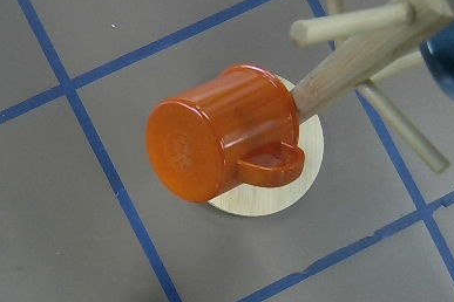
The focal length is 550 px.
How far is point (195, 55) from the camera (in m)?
0.481
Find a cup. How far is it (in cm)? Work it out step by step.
Location: (223, 135)
Opposite edges: (148, 147), (297, 118)
Span in the image = √((297 - 148)² + (147 - 118)²) = 152 px
Physical span ≈ 9.2 cm
Distance from the camera = focal length · physical span / span in the image = 550 · 9.2 / 152 = 33.3 cm
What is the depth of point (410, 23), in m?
0.207
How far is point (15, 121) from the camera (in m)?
0.469
